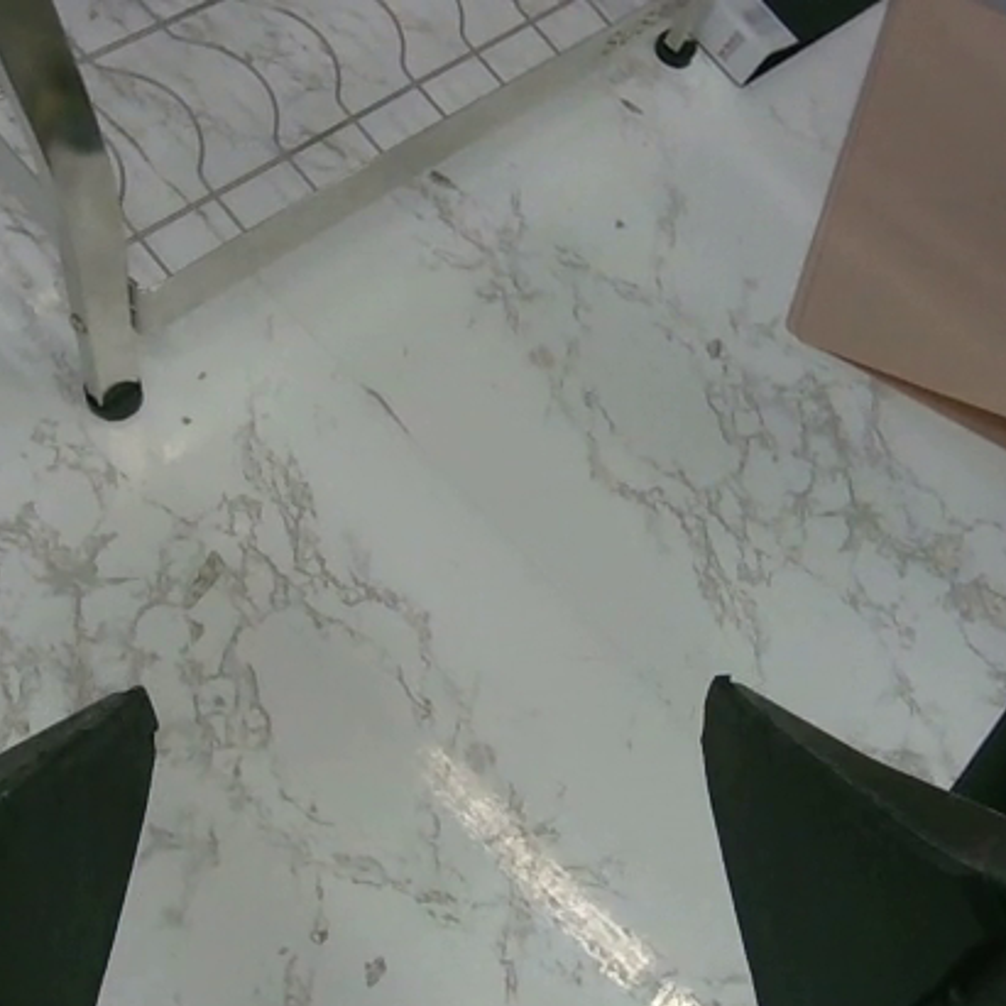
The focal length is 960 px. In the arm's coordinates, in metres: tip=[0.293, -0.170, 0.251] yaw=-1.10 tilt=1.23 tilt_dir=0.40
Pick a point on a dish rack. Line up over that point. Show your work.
Dish rack: pixel (184, 140)
Where the gripper would land: (308, 841)
Offset right in the picture ≈ -0.072 m
Offset up in the picture ≈ 0.317 m
Picture right, in the arm's axes = (cos(yaw), sin(yaw)) = (cos(-1.10), sin(-1.10)) = (0.454, -0.891)
Picture up, in the arm's axes = (-sin(yaw), cos(yaw)) = (0.891, 0.454)
Move = offset right * picture right + offset up * picture up = -0.072 * (0.454, -0.891) + 0.317 * (0.891, 0.454) = (0.250, 0.208) m
New position = tip + move = (0.293, -0.170) + (0.250, 0.208) = (0.543, 0.038) m
Length of the move = sqrt(0.250^2 + 0.208^2) = 0.325 m
Lined up already (within 0.02 m)? 0.325 >= 0.02, so no
